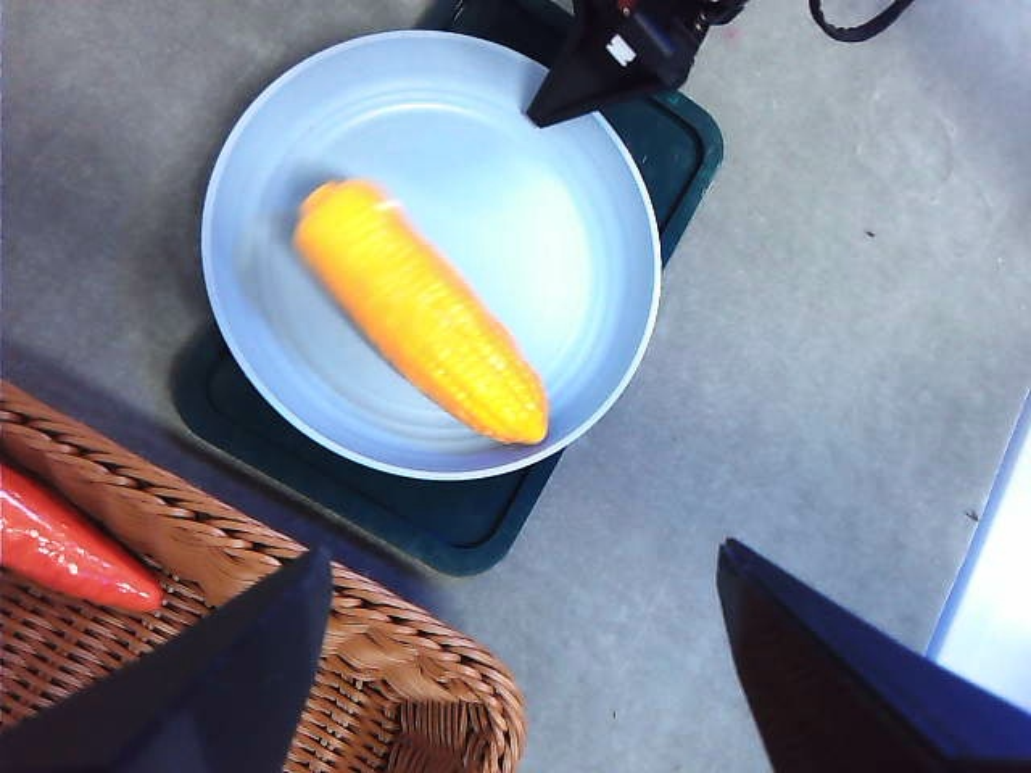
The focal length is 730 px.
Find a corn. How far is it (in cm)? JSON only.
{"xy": [422, 329], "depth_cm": 31.0}
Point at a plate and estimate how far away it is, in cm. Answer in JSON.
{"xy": [564, 194], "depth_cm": 36.5}
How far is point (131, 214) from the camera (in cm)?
32.4
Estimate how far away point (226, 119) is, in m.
0.34
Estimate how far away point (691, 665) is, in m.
0.35
